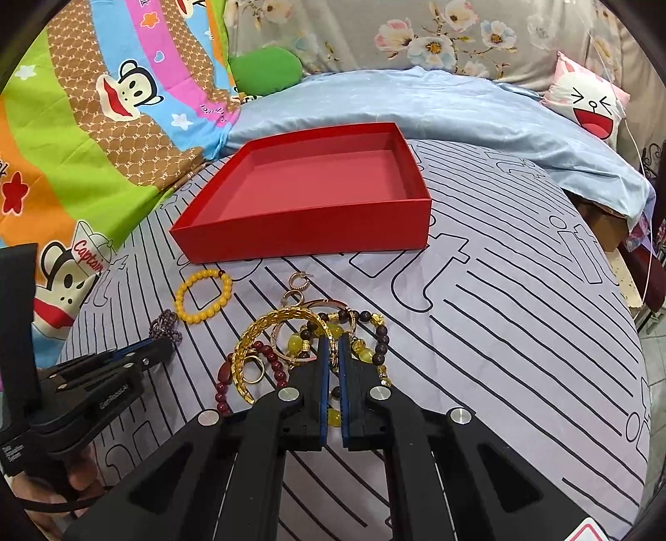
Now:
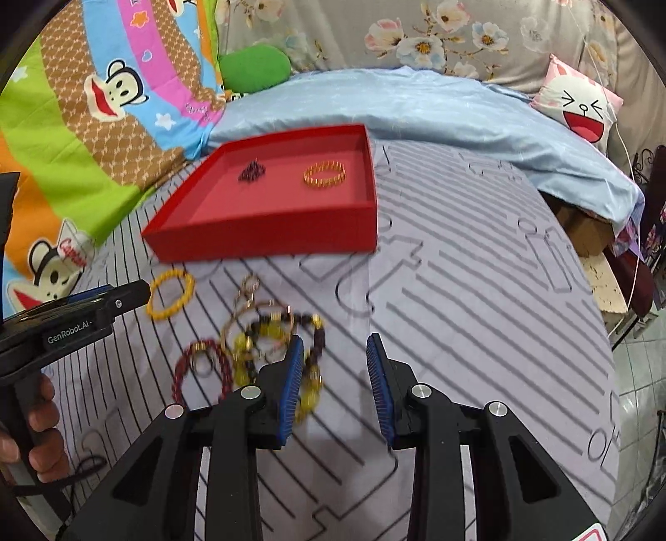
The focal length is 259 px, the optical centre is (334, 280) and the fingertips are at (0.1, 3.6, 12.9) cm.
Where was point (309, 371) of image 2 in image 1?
[376, 370]
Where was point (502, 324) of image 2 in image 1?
[548, 315]
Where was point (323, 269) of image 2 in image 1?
[375, 266]
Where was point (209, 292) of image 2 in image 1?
[251, 292]
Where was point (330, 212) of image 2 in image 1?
[378, 206]
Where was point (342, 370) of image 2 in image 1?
[408, 368]
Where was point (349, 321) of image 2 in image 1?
[409, 318]
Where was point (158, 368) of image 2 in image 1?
[196, 374]
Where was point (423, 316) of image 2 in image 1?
[479, 311]
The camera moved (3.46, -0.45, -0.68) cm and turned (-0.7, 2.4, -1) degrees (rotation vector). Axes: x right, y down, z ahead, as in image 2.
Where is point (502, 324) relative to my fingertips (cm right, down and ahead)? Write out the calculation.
Same point in image 1: (548, 315)
Lens distortion: too large to triangulate
Depth by eye ≈ 16.5 cm
Right of the camera ≈ 12.8 cm
Down from the camera ≈ 3.4 cm
Offset = (right, down, depth) - fingertips = (12.8, 3.4, 16.5) - (0.1, 3.6, 12.9) = (12.7, -0.2, 3.6) cm
Would closing now pinch that exact spot? no
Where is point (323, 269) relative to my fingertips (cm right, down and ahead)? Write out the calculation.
Same point in image 1: (375, 266)
Lens distortion: small
Corrected for the turn = (375, 266) rotated by (0.7, -2.4, 1) degrees = (364, 264)
Shift in x = 364 - 323 = 41 px
Pixels from centre = 364 - 334 = 30 px
Depth = (focal length * move right - pixels from centre * move ahead) / shift = (259 * 3.46 - 30 * (-0.68)) / 41 = (896.14 - (-20.4)) / 41 = 916.54 / 41 = 22.4 cm
Right of the camera = (x - centre x) * depth / focal length = (323 - 334) * 22.4 / 259 = -1.0 cm
Down from the camera = (y - centre y) * depth / focal length = (269 - 280) * 22.4 / 259 = -1.0 cm
Offset = (right, down, depth) - fingertips = (-1.0, -1.0, 22.4) - (0.1, 3.6, 12.9) = (-1.1, -4.6, 9.5) cm
Would closing now pinch that exact spot? no
